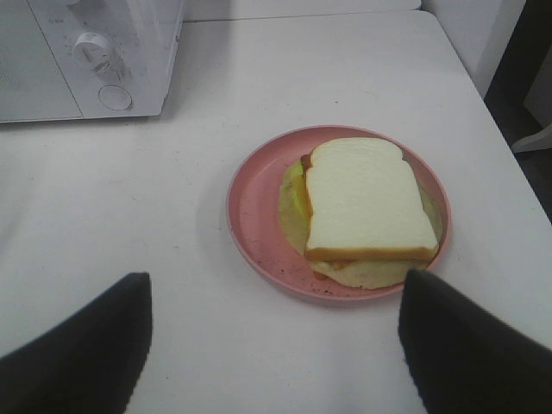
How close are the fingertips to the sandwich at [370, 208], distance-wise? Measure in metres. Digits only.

0.266

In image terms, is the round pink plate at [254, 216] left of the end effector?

yes

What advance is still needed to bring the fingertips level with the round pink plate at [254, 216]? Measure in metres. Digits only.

0.287

